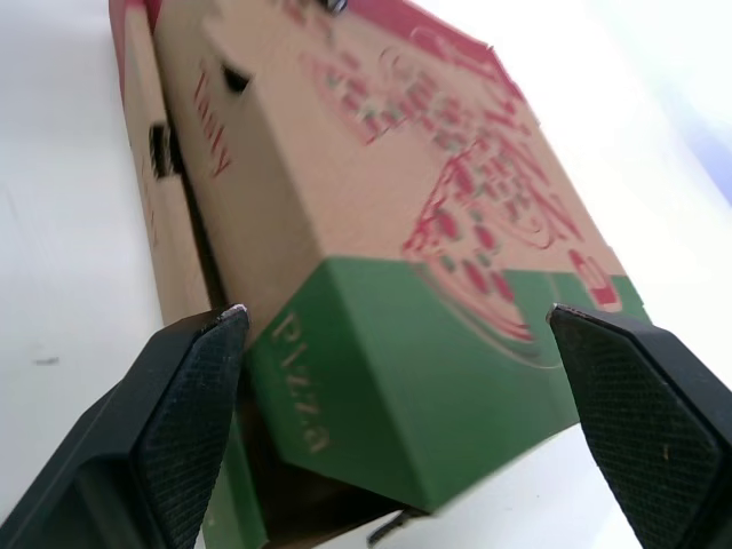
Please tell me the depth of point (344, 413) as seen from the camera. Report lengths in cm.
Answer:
8.9 centimeters
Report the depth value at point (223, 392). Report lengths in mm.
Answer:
86 millimeters
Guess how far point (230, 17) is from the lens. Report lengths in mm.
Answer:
122 millimeters
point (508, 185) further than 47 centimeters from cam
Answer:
no
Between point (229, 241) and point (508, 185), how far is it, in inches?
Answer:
5.1 inches
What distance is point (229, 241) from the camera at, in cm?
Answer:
11.4 centimeters
